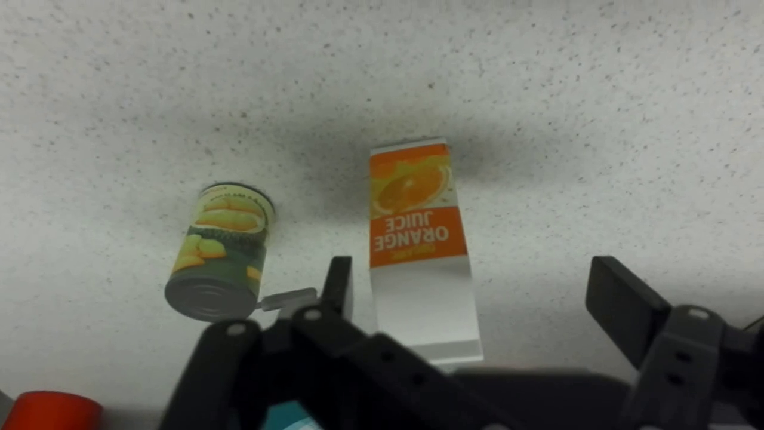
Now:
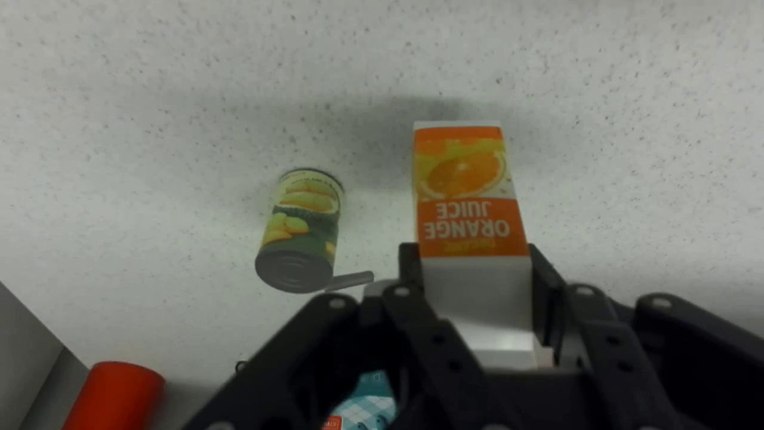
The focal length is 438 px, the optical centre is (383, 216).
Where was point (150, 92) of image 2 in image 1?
[32, 101]
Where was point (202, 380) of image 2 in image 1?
[144, 404]
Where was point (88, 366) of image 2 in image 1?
[13, 397]
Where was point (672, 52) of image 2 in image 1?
[613, 54]
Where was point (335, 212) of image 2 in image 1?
[261, 231]
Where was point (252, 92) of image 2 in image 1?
[153, 99]
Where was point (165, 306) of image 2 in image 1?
[90, 332]
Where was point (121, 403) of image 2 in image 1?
out of view
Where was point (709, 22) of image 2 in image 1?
[650, 22]
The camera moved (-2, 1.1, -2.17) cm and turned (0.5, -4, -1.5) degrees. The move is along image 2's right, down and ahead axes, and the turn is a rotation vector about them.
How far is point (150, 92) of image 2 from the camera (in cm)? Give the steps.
Match in image 1: (32, 101)
Lens distortion: small
Without the rotation = (32, 101) rotated by (-0.5, 4, 1.5) degrees = (83, 102)
Disparity in x = 83 - 150 = -67 px
Pixels from centre = 83 - 383 = -300 px
Depth = (focal length × move right - pixels from centre × move ahead) / disparity = (438 × (-2) - (-300) × (-2.17)) / (-67) = (-876 - 651) / (-67) = -1527 / (-67) = 22.8 cm
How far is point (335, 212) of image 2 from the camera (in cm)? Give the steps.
Match in image 1: (261, 231)
Lens distortion: small
Without the rotation = (261, 231) rotated by (-0.5, 4, 1.5) degrees = (293, 232)
Disparity in x = 293 - 335 = -42 px
Pixels from centre = 293 - 383 = -90 px
Depth = (focal length × move right - pixels from centre × move ahead) / disparity = (438 × (-2) - (-90) × (-2.17)) / (-42) = (-876 - 195.3) / (-42) = -1071.3 / (-42) = 25.5 cm
